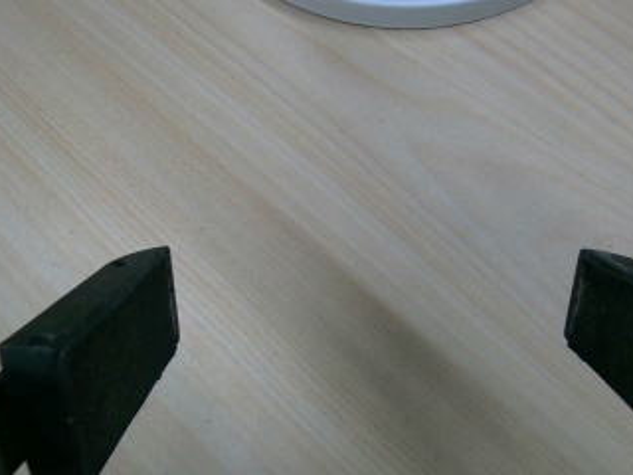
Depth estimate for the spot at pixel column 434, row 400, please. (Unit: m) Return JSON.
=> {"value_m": 0.148}
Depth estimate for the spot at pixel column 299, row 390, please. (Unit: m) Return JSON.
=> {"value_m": 0.153}
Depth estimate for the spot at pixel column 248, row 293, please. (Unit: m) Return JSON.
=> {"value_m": 0.161}
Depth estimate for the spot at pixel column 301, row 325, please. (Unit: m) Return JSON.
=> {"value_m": 0.157}
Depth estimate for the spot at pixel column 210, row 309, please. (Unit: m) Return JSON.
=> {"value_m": 0.161}
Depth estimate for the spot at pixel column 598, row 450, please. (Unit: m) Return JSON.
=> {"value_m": 0.141}
